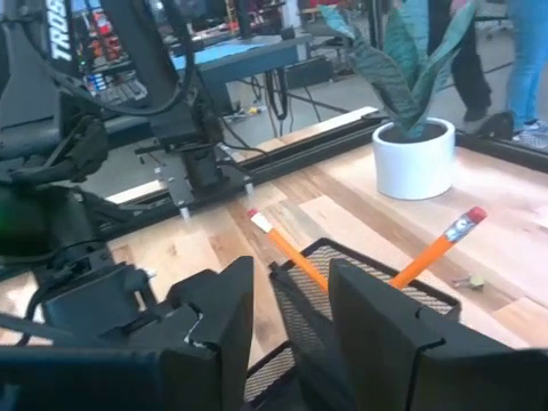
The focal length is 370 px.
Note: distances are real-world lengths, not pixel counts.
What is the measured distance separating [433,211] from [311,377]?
0.262m

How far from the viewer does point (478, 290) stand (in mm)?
327

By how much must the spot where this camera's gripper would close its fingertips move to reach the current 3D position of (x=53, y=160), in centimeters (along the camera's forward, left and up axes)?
(13.6, 15.7, 5.0)

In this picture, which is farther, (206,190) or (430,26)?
(206,190)

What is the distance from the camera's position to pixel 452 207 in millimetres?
442

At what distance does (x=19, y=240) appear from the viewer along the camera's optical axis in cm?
22.0

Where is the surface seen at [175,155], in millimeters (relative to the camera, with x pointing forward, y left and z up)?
(618, 167, 84)

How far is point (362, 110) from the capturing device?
793mm

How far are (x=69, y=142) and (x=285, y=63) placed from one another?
87.8 centimetres

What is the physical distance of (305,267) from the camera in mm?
241

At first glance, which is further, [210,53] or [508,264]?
[210,53]

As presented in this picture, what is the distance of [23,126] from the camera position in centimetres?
25.0

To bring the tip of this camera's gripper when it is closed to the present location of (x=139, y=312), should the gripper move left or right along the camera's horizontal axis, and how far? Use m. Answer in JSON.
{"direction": "left", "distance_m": 0.090}

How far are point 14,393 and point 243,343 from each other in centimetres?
5.4

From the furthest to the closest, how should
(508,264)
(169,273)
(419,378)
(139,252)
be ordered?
1. (139,252)
2. (169,273)
3. (508,264)
4. (419,378)

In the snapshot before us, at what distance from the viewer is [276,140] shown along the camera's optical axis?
72.5cm

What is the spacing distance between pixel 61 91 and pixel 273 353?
24.7 cm

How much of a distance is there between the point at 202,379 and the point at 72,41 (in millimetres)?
325

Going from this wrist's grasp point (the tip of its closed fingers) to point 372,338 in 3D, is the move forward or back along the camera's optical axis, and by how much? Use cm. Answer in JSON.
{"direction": "back", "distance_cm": 3.4}

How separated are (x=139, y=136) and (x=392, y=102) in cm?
72.8

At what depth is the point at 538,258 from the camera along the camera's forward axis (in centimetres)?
34.5

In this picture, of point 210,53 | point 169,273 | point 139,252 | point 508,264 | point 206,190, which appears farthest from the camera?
point 210,53

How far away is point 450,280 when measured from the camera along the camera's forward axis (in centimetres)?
34.4

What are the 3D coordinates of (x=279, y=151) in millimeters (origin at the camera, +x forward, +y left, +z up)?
(650, -8, 95)

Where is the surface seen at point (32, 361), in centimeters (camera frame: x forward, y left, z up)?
(3.3, 2.3, -1.5)

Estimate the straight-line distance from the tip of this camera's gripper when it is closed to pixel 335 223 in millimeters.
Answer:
359

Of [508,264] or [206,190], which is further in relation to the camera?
[206,190]
